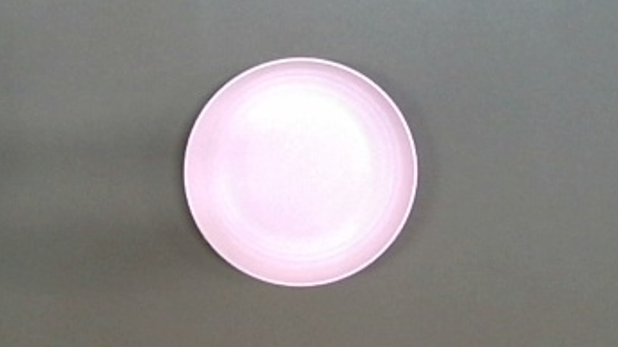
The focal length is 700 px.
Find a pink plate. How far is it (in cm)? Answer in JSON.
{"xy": [300, 151], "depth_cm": 60.0}
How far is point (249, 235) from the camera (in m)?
0.606
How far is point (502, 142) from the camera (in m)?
0.604
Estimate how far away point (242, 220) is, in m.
0.606
